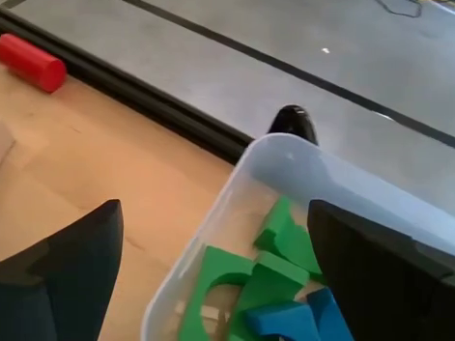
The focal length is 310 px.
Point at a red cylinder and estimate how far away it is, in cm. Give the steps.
Location: (37, 66)
Edge pixels: (21, 77), (37, 48)
Span in the image = √((37 - 21)² + (77 - 48)²) = 33 px
Physical span ≈ 3.0 cm
Distance from the camera = focal length · physical span / span in the image = 310 · 3.0 / 33 = 28.2 cm
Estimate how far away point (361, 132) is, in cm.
146.2
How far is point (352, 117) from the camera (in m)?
1.511
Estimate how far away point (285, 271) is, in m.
0.183
